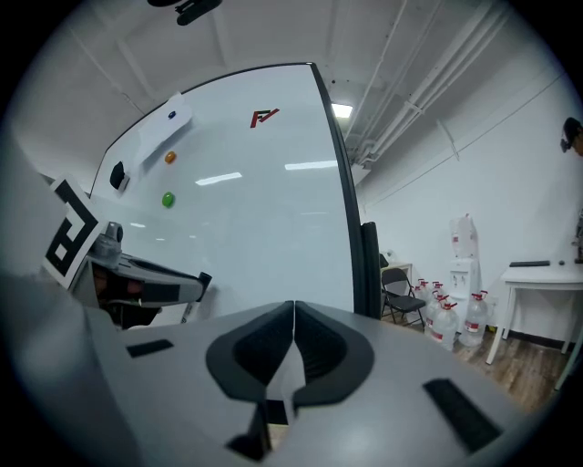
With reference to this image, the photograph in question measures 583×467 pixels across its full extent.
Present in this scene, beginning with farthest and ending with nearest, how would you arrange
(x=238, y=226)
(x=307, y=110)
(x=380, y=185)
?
(x=380, y=185), (x=307, y=110), (x=238, y=226)

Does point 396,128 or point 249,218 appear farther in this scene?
point 396,128

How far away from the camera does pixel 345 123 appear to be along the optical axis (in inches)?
85.47

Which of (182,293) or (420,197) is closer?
(182,293)

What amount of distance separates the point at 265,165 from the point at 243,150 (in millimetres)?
62

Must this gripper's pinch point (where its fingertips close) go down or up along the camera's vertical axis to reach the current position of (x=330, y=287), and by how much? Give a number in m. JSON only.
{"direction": "down", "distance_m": 0.026}

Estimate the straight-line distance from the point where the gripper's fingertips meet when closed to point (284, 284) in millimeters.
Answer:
89

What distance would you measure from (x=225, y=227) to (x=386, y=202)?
134.04 inches

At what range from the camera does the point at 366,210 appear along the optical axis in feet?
11.654

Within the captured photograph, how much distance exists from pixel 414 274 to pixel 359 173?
254.6 centimetres

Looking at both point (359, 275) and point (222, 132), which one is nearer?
point (359, 275)

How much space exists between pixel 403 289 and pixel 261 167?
2.885 metres

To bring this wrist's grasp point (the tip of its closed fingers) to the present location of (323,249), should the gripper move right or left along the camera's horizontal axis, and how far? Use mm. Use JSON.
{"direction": "right", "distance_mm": 51}

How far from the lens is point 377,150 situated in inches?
83.83

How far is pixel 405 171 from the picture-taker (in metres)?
2.047

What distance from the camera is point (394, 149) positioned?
220.1cm

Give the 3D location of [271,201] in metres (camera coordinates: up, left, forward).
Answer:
(0.051, 0.034, 0.212)

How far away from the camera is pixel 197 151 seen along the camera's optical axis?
0.237 m

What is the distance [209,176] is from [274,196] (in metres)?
0.136

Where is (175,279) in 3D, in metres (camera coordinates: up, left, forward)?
(-0.049, 0.125, 0.116)

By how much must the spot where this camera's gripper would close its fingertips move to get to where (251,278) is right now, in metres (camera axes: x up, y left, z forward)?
(-0.014, 0.056, 0.089)

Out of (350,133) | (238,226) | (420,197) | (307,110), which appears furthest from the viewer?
(350,133)

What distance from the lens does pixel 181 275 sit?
0.444 feet

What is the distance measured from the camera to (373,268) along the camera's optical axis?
0.179m

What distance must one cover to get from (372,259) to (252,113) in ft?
1.229

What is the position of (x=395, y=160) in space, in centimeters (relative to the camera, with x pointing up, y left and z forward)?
(147.7, -208.0, 224.9)

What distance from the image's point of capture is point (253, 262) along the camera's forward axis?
199 mm
